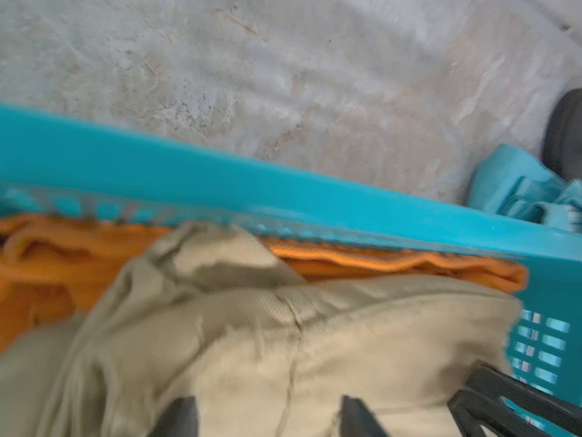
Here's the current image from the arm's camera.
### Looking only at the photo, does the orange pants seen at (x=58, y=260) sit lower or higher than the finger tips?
Higher.

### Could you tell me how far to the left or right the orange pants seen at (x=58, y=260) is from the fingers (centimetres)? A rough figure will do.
Left by 8 centimetres.

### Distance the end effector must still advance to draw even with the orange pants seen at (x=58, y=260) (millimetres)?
37 millimetres.

